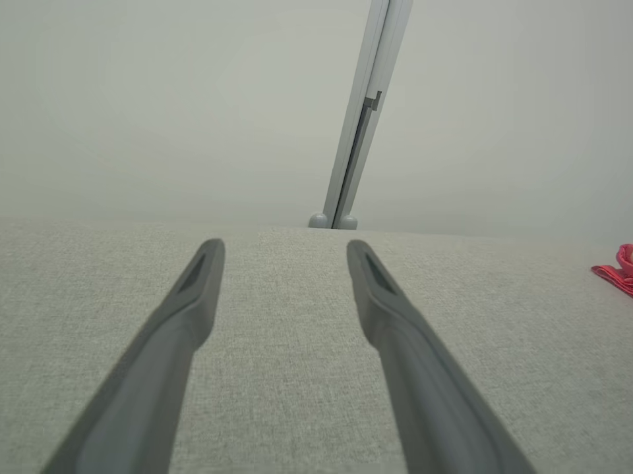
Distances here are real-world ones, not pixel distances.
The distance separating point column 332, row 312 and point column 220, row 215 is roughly 45.6 cm.
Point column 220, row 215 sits 65.5 cm from the camera.
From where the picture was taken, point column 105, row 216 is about 61.3 cm away.
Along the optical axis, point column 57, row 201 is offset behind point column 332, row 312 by 32.2 cm.
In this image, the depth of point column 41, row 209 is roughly 57.9 cm.
